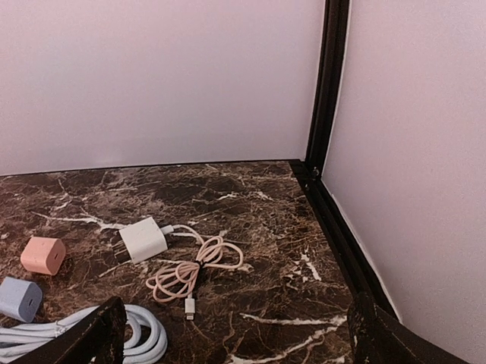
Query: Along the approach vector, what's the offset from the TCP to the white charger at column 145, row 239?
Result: Approximately 145 mm
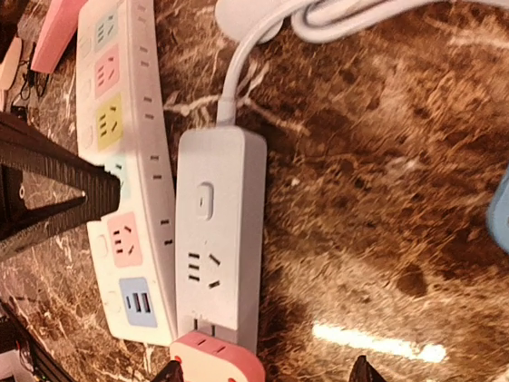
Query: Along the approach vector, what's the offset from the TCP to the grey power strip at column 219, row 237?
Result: Approximately 73 mm
